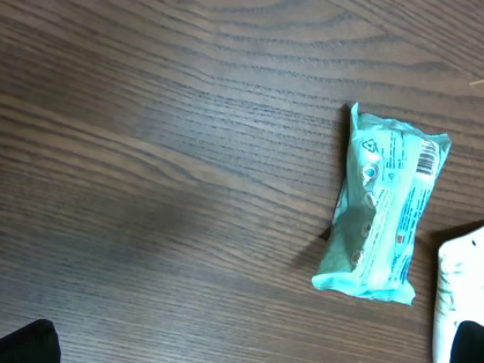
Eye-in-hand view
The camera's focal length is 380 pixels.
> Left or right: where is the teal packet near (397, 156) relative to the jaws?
Right.
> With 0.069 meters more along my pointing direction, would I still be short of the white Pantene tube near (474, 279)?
Yes.
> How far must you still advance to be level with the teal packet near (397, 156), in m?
0.16 meters.
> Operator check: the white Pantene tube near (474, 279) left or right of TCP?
Right.
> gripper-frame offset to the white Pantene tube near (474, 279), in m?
Right: 0.17 meters, then down: 0.10 meters, then forward: 0.16 meters.
